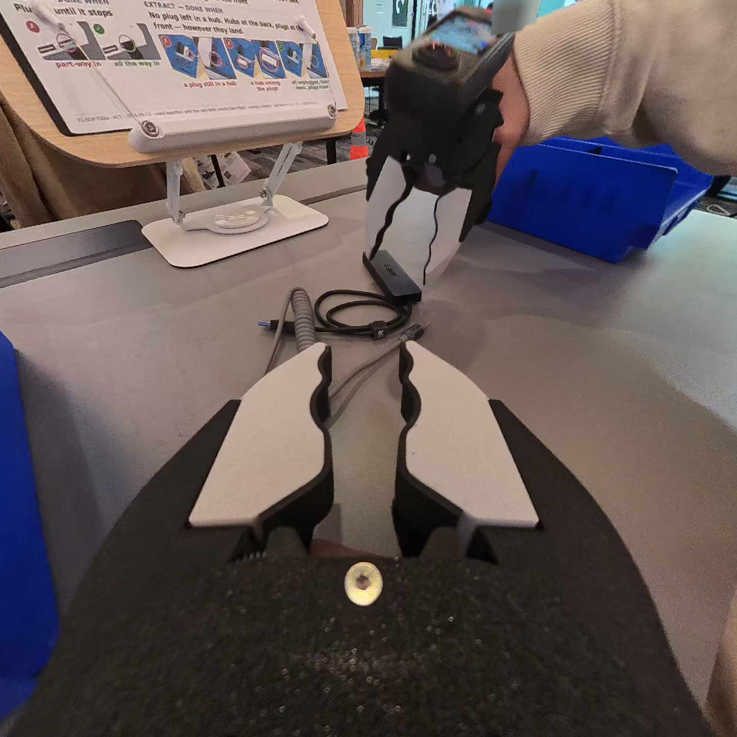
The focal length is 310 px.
<question>Which object has the greater depth, pixel [364, 400] or the white stand at [235, 223]?</question>
<answer>white stand at [235, 223]</answer>
<question>Which object has the greater depth, pixel [694, 526] or pixel [8, 384]?</question>
<answer>pixel [8, 384]</answer>
<question>Which object has the greater depth, pixel [583, 50] or pixel [286, 478]?</question>
<answer>pixel [583, 50]</answer>
<question>Which object has the greater depth, pixel [104, 186] or pixel [53, 465]?</question>
<answer>pixel [104, 186]</answer>
<question>how far between pixel [583, 50] and the white stand at [235, 223]
Give it in inches. Digits only.</question>
<answer>15.6</answer>
<question>Determine the distance from pixel [364, 400] to pixel [286, 478]. Give it in inches. Digits only.</question>
<answer>6.3</answer>
